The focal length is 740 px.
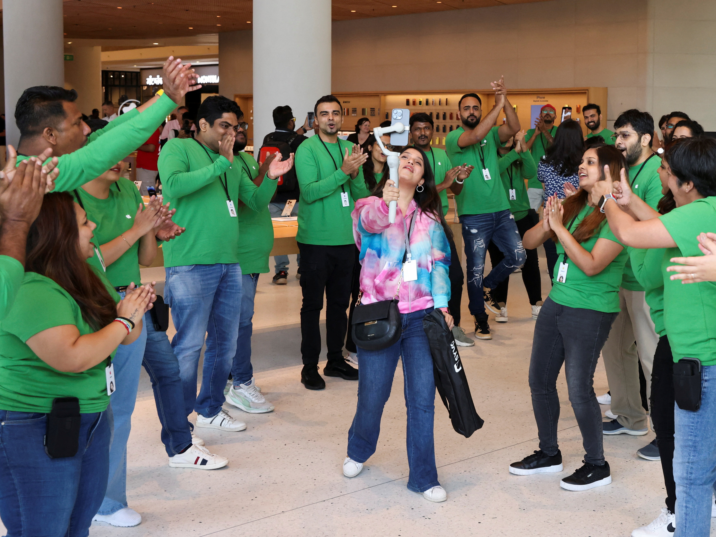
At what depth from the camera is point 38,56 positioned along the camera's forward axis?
11785 millimetres

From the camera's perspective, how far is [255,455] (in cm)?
358

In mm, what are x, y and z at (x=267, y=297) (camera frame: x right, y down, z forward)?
(-875, 277, 7134)

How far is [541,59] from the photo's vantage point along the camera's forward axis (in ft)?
41.6

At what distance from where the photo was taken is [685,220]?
2231mm

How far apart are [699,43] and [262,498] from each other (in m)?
11.4

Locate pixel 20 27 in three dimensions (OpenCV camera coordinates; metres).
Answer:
(-5.27, -3.76, 11.59)

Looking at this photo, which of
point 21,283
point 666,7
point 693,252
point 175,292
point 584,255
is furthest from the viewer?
point 666,7

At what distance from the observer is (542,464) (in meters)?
3.35

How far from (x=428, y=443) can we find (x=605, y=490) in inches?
32.1

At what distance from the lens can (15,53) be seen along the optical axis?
11659mm

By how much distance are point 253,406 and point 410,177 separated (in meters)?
1.80

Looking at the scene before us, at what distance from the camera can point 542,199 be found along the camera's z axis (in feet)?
23.2

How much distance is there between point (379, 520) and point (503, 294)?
3.86 m

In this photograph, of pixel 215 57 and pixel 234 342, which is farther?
pixel 215 57

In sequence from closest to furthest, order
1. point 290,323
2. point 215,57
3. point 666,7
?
point 290,323, point 666,7, point 215,57

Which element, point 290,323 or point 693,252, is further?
point 290,323

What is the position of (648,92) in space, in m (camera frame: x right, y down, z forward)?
(4.64, -2.82, 11.64)

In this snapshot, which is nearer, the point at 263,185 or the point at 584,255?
the point at 584,255

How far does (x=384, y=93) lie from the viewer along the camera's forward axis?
48.3ft

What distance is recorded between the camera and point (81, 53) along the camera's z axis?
75.3 feet

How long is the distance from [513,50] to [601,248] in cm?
1083

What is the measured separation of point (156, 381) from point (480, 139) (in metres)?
3.40
